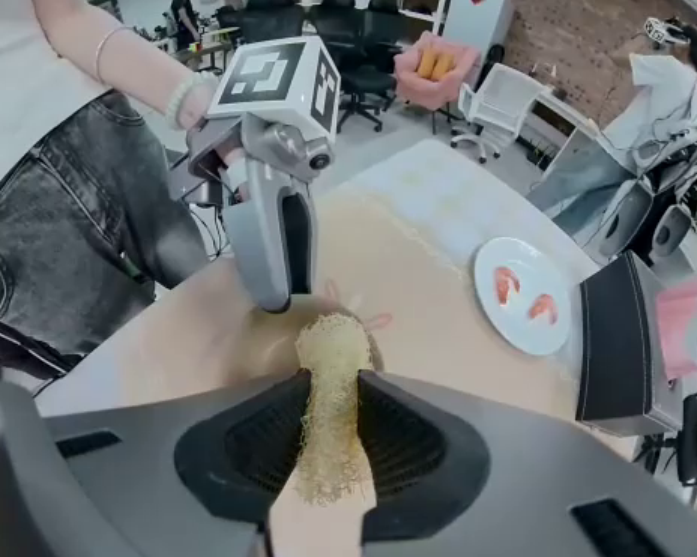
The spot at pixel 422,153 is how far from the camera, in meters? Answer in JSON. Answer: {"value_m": 0.371}
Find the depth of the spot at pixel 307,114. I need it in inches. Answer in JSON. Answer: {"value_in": 5.1}
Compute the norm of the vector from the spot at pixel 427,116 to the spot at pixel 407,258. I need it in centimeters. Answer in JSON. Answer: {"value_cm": 285.3}
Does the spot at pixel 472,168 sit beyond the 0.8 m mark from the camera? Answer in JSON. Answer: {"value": false}
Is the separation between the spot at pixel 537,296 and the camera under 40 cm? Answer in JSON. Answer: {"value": true}
